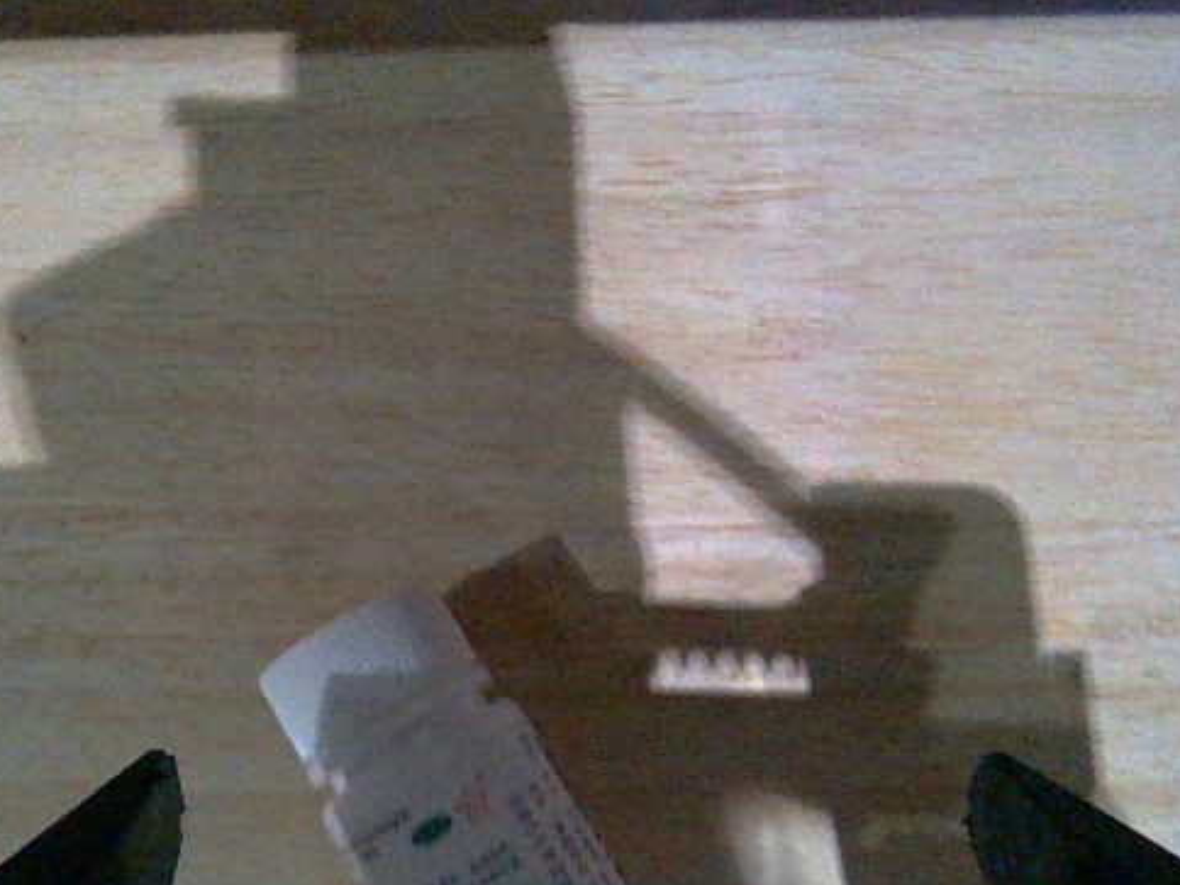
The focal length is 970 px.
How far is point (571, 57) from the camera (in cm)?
15.3
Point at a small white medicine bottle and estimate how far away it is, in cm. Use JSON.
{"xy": [457, 830], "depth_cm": 10.7}
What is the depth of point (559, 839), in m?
0.110
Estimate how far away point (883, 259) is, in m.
0.143
